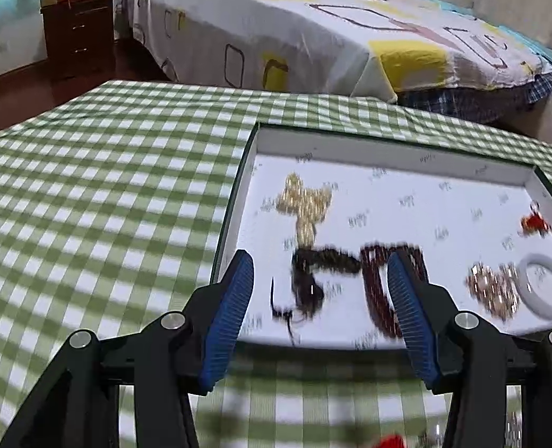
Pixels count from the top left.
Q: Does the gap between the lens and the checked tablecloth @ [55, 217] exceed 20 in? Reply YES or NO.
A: NO
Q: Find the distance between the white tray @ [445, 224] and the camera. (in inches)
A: 10.4
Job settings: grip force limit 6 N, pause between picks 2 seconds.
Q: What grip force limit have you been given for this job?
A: 6 N
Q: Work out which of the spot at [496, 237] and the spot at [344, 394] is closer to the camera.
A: spot at [344, 394]
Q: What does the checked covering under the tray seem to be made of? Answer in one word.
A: Fabric
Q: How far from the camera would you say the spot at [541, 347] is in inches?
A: 2.3
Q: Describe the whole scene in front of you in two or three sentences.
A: A shallow white tray with a dark rim sits on a green and white checked cloth, holding several small jewelry-like pieces in gold, black, dark red and white. Your two grey-blue gripper fingers reach in from the bottom of the view. Behind the table is a white cloth with colourful patches, with dark brown furniture at the upper left.
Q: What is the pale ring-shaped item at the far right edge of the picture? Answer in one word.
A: Bangle
